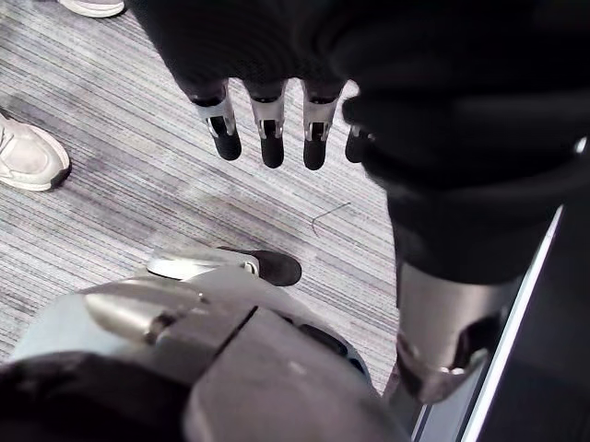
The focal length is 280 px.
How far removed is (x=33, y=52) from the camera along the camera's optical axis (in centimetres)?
50.9

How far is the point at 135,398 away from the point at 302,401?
0.172ft

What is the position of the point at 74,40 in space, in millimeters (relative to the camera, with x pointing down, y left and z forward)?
(-358, 433, 523)

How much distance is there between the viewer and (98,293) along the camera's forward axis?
13.7 cm

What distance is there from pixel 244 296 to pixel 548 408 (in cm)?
61.2

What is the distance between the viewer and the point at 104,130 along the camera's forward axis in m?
0.523

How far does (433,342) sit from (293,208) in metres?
0.502

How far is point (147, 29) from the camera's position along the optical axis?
0.241 ft

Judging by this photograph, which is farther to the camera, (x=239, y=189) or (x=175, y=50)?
(x=239, y=189)

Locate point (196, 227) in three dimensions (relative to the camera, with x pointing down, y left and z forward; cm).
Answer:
(-0.2, 20.5, 54.0)

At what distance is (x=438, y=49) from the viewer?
4.9cm

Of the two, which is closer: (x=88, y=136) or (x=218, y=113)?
(x=218, y=113)

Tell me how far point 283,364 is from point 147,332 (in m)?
0.054

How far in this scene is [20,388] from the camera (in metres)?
0.081

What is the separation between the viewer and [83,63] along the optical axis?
523 mm

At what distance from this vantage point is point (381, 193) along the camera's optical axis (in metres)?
0.616

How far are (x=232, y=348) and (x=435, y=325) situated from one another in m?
0.074

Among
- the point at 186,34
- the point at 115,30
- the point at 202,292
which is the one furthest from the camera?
the point at 115,30

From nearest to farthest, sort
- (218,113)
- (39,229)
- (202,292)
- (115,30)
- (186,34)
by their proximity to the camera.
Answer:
(186,34) → (218,113) → (202,292) → (39,229) → (115,30)

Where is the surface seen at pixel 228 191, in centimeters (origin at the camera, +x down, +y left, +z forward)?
(-7.4, 14.9, 55.6)

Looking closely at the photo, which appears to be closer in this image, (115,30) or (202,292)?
(202,292)

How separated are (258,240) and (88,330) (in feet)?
1.473

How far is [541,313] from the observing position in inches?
19.08
